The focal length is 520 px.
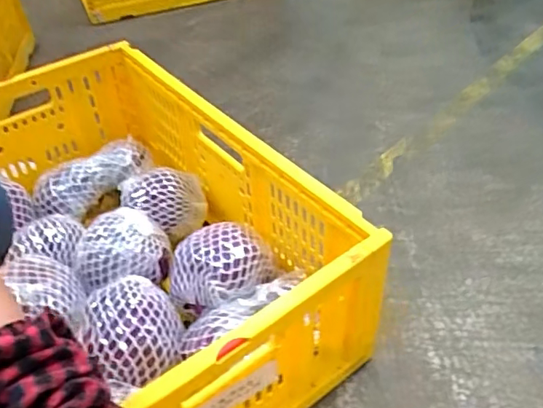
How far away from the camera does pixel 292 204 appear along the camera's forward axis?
62.6 cm

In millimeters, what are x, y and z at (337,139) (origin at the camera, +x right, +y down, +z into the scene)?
(126, -123, 1000)

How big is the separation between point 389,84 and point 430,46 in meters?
0.206

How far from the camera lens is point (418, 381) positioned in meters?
0.642

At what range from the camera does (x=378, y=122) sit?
1.028 m

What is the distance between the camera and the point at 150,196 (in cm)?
76.1

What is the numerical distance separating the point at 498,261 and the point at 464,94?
43.9 centimetres

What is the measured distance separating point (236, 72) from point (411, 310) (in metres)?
0.823

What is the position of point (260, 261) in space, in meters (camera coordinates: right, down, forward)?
(-0.013, 0.073, 0.660)

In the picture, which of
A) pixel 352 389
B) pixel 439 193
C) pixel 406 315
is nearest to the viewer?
pixel 352 389

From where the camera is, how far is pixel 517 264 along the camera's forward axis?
768 millimetres

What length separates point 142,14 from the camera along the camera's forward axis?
1449 mm

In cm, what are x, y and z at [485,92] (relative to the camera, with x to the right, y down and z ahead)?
(44.8, -23.3, 108.9)

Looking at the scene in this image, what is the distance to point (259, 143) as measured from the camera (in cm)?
62.7

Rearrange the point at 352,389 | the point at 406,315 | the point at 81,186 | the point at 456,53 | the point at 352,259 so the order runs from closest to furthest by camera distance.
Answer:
the point at 352,259
the point at 352,389
the point at 406,315
the point at 81,186
the point at 456,53

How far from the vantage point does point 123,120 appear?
3.078 feet

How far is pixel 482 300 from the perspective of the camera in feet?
2.373

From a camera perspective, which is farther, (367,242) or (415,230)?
(415,230)

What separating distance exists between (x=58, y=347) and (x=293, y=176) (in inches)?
14.91

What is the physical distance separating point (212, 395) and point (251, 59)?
1.002 meters

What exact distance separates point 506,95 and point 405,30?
362 millimetres

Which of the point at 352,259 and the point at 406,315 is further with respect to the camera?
the point at 406,315

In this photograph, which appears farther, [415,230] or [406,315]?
[415,230]
